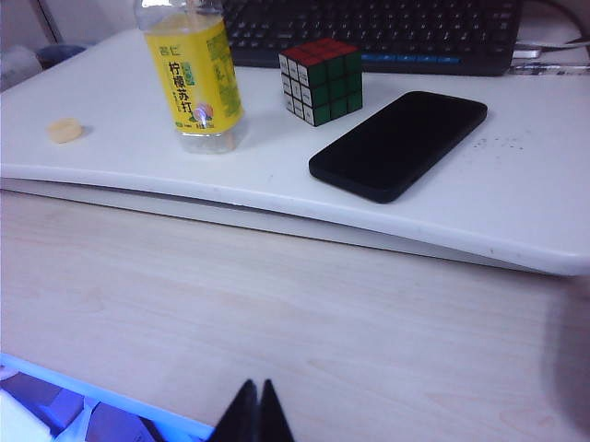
What is the distance between the colour cube at pixel (322, 80) and the black phone at pixel (398, 142), measured point to point? A rough figure will do.
Answer:
4 in.
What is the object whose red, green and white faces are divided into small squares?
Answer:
A Rubik's cube
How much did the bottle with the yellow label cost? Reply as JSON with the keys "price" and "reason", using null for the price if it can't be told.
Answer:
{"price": null, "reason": "The photo doesn't show what the bottle cost."}
Depth to the colour cube at pixel (322, 80), please. A rough figure will do.
Answer:
15 in.
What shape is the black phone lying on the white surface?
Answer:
A rectangle with rounded corners
The black phone at pixel (398, 142) closer than 26 in to the lens? (yes/no)
Answer:
Yes.
